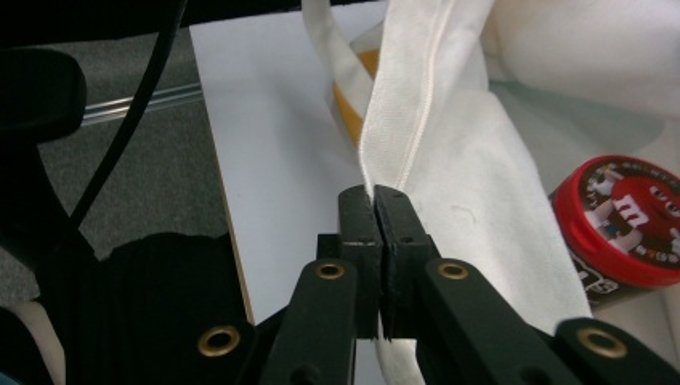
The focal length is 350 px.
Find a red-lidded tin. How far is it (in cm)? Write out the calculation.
Position in the image: (616, 198)
Endpoints: (604, 155), (646, 288)
Size in pixels = √((646 - 604)² + (288 - 155)²) = 139 px
True size ≈ 6.6 cm
Depth = focal length · true size / size in pixels = 350 · 6.6 / 139 = 16.6 cm
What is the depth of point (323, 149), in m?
0.27
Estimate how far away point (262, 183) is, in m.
0.25
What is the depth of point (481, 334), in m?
0.05
